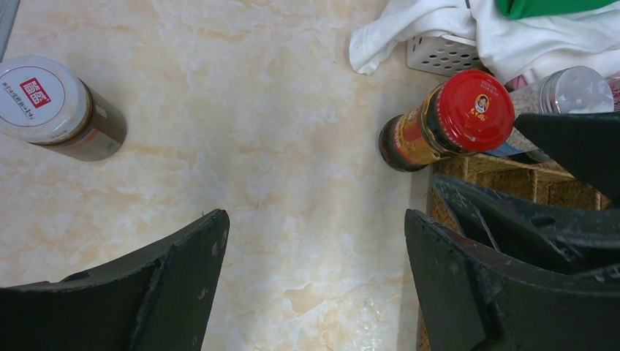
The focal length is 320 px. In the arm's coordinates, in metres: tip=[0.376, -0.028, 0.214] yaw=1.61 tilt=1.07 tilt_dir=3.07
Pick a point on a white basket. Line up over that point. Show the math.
White basket: pixel (442, 55)
Going straight down, the gripper lands at: (278, 227)
Gap right in the image ≈ 0.174 m
Gap up in the image ≈ 0.189 m
Image right, in the arm's axes = (cos(yaw), sin(yaw)) = (cos(1.61), sin(1.61)) = (-0.039, 0.999)
Image up, in the arm's axes = (-sin(yaw), cos(yaw)) = (-0.999, -0.039)
Move = gap right × image right + gap up × image up = 0.174 × (-0.039, 0.999) + 0.189 × (-0.999, -0.039) = (-0.196, 0.166) m
New position = tip + move = (0.376, -0.028) + (-0.196, 0.166) = (0.180, 0.138) m
Length of the move = √((-0.196)² + 0.166²) = 0.257 m
Lined up to begin with (within 0.02 m)? 0.257 ≥ 0.02, so no
